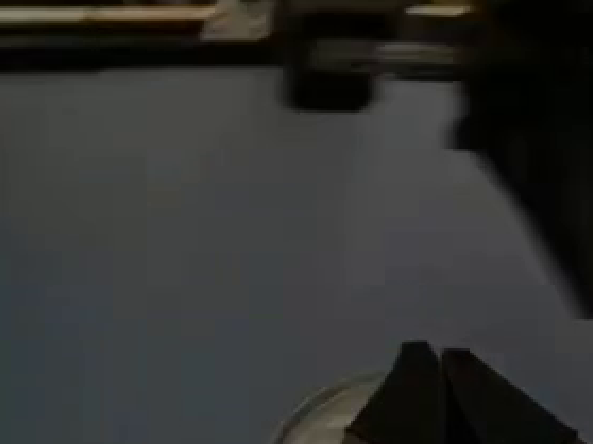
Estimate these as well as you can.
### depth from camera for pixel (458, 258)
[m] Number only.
0.322

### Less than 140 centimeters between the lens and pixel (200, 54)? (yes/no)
yes

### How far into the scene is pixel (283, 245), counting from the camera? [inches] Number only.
13.3

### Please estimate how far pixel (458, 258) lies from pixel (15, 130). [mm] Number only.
306

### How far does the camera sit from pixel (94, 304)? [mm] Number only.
306

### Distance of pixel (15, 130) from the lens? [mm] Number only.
473

